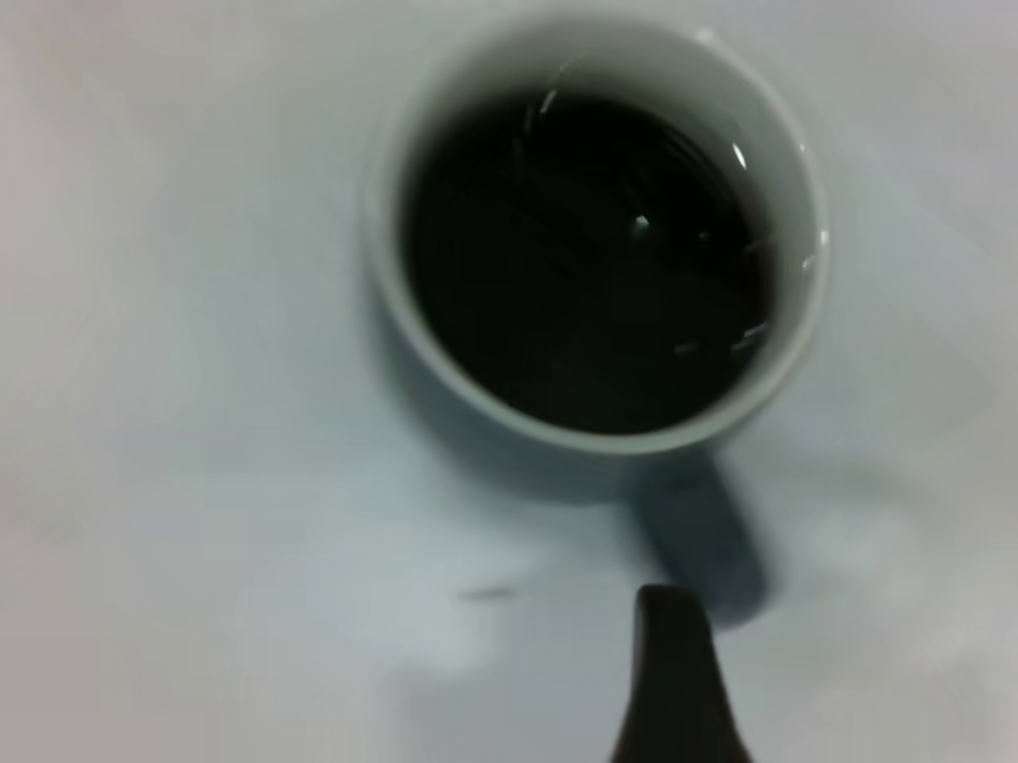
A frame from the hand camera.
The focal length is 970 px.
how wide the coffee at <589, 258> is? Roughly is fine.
0.11 meters
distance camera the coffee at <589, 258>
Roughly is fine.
0.27 meters
